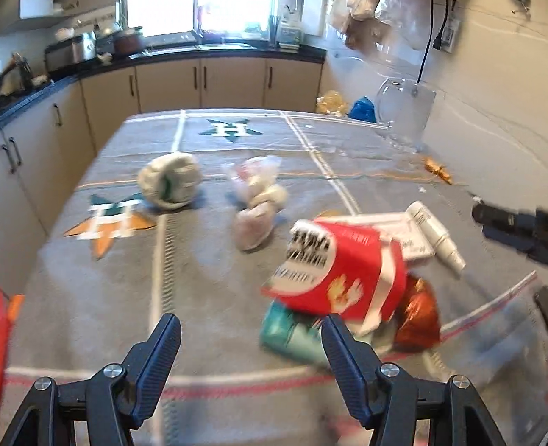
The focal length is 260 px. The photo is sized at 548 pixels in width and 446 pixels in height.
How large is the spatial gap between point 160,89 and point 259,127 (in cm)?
116.2

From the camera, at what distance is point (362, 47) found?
92.1cm

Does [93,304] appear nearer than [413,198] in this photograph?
Yes

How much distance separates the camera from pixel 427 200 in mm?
347

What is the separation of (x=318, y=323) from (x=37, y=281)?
0.242 m

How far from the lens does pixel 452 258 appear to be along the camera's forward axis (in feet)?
0.779

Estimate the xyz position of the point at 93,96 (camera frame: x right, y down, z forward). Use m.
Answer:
(-1.033, -0.790, 1.116)

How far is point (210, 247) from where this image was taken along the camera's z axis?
0.725ft

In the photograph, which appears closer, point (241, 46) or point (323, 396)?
point (323, 396)

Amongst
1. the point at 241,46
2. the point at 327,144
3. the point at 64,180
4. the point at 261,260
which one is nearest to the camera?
the point at 261,260

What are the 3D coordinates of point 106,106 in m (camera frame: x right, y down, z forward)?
(-0.970, -0.730, 1.190)

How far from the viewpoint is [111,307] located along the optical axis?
15.9 cm

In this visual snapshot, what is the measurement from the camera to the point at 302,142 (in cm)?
42.4

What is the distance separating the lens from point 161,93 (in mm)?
1259

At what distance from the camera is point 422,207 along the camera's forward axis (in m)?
0.277

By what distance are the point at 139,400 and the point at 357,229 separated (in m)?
0.159

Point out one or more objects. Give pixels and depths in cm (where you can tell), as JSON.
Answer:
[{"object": "clear glass jar", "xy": [401, 111]}, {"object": "red snack carton", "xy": [333, 268], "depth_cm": 15.6}, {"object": "crumpled clear bag", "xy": [257, 204]}, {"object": "shiny orange-red wrapper", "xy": [418, 315], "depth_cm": 16.4}, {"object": "white tube", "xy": [435, 234], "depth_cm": 25.3}, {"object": "white-green wad", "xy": [168, 179], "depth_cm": 23.5}]

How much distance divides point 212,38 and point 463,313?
6.446ft
